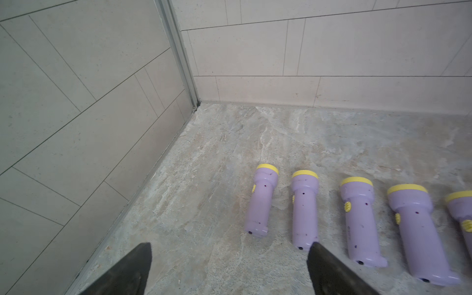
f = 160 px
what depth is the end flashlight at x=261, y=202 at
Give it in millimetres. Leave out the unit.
280
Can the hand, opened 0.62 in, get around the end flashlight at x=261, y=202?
no
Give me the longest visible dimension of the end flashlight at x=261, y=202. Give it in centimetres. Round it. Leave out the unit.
12
